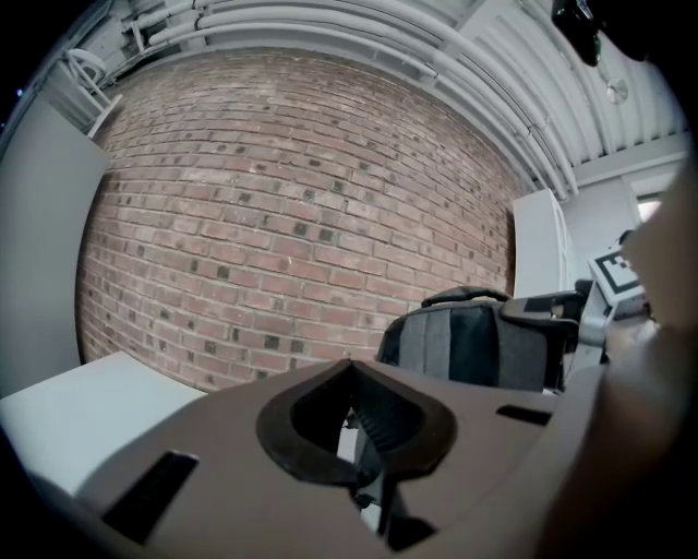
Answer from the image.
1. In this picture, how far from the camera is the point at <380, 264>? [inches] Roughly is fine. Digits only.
21
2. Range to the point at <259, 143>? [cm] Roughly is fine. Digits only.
44
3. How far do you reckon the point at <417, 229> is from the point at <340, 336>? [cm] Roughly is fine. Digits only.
47
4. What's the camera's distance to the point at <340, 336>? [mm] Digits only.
503
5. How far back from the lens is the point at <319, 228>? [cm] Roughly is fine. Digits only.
49
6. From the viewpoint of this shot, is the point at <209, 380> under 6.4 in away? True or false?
False
